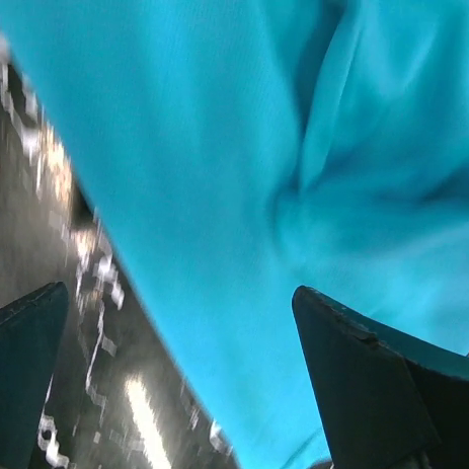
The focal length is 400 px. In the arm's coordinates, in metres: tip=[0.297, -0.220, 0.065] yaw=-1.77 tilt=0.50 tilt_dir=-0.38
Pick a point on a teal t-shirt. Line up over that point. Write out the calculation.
Teal t-shirt: pixel (263, 147)
Spot straight below the gripper: (172, 250)
Offset right in the picture ~ 0.040 m
Offset up in the picture ~ 0.050 m
Picture right, in the arm's axes = (cos(yaw), sin(yaw)) = (cos(-1.77), sin(-1.77)) = (-0.198, -0.980)
Picture up, in the arm's axes = (-sin(yaw), cos(yaw)) = (0.980, -0.198)
Move = offset right * picture right + offset up * picture up = 0.040 * (-0.198, -0.980) + 0.050 * (0.980, -0.198) = (0.041, -0.049) m
Target = tip + move = (0.297, -0.220) + (0.041, -0.049) = (0.338, -0.269) m
Length of the move = sqrt(0.041**2 + (-0.049)**2) = 0.064 m
Lined up before moving (within 0.02 m)? 0.064 >= 0.02, so no
